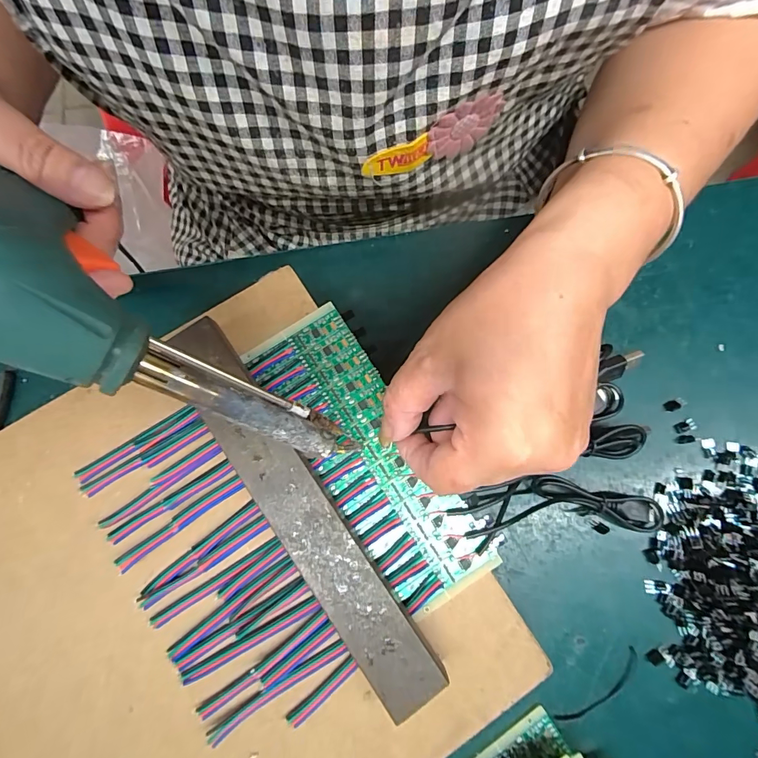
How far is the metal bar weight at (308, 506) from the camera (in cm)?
20.4
